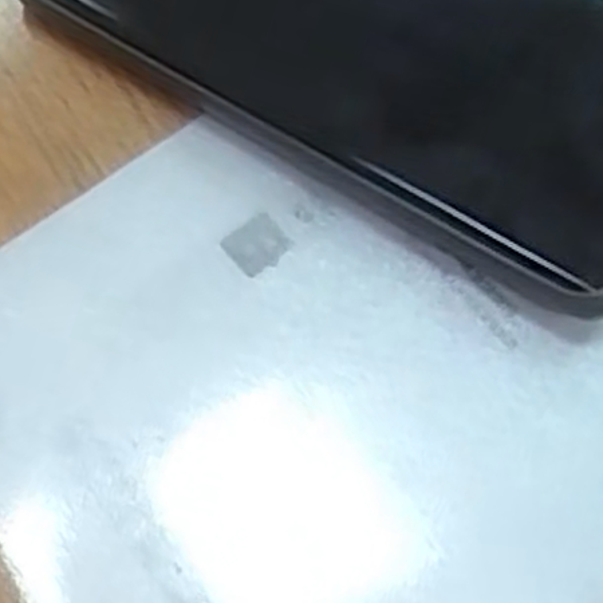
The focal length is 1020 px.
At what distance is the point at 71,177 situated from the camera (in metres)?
0.239

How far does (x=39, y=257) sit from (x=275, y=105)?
0.065 meters

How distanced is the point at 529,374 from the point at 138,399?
0.085 metres

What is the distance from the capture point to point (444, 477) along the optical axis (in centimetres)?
22.3

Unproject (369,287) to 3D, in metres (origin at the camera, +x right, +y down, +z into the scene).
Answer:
(0.015, -0.003, 0.226)

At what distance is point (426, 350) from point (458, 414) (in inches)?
0.61

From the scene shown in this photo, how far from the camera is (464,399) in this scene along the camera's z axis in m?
0.222

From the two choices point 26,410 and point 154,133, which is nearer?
point 26,410

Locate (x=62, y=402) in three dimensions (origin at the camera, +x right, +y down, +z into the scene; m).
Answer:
(-0.052, 0.022, 0.217)

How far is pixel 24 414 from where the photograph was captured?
21.6 cm

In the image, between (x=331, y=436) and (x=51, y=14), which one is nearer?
(x=331, y=436)

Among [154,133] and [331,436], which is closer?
[331,436]

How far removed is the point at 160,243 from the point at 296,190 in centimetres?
3.3

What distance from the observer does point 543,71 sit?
239mm

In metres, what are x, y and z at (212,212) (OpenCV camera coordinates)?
(-0.020, -0.020, 0.233)

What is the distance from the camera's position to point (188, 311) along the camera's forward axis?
22.6 centimetres

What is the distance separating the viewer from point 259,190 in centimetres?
23.5

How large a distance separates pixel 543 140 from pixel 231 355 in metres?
0.083

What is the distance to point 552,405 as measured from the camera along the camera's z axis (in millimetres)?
223

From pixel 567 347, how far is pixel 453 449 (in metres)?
0.033

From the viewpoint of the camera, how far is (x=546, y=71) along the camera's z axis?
0.238 meters
